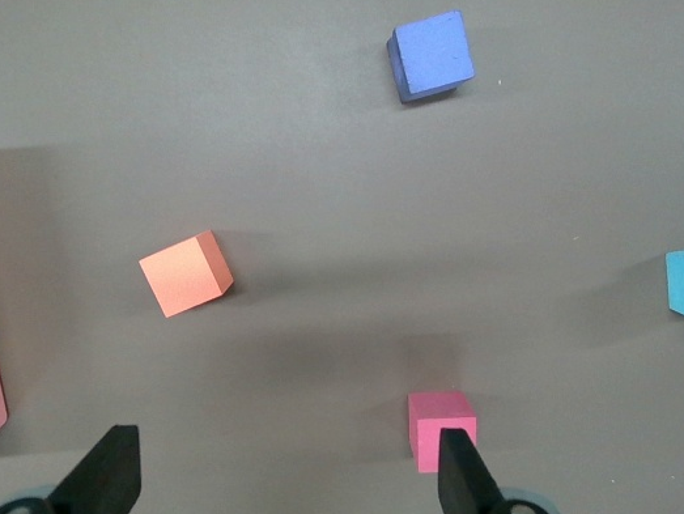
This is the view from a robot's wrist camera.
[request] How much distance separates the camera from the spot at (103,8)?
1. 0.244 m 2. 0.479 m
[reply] 2.
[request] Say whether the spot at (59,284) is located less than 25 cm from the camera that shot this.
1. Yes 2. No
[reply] 2.
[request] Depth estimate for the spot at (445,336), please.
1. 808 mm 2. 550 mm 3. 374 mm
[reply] 2.
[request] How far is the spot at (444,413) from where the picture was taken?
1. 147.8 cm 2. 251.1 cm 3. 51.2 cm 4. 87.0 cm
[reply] 3.
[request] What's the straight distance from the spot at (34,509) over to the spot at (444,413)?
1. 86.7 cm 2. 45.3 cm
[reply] 2.
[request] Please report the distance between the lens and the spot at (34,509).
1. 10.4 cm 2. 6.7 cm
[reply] 1.
